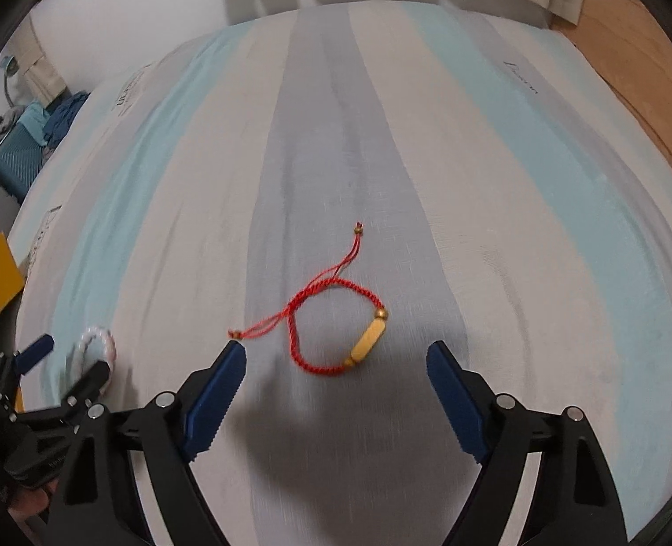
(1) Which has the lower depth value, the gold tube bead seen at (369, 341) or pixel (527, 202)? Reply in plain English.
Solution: Of the two, the gold tube bead seen at (369, 341) and pixel (527, 202), the one nearest the camera is the gold tube bead seen at (369, 341).
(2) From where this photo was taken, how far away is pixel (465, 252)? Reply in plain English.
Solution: From the lens, pixel (465, 252) is about 18.6 centimetres away.
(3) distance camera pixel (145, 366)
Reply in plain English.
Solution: From the viewpoint of this photo, pixel (145, 366) is 16.7 centimetres away.
